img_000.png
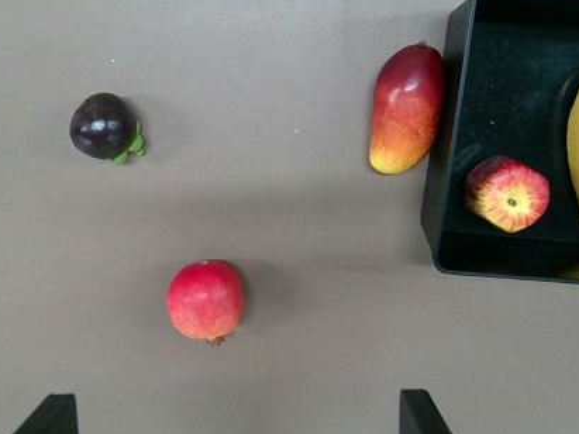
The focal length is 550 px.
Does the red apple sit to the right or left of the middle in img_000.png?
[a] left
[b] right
b
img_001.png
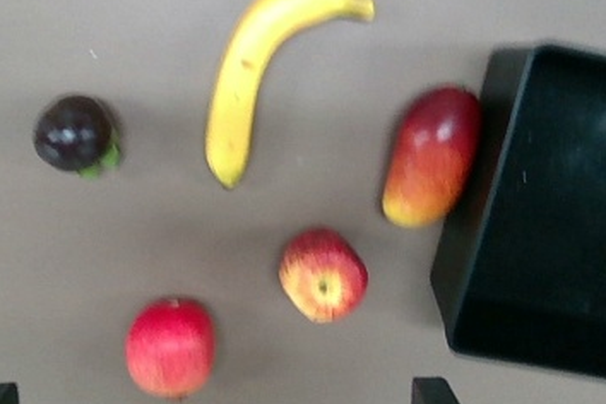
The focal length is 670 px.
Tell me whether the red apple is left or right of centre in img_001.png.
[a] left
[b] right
a
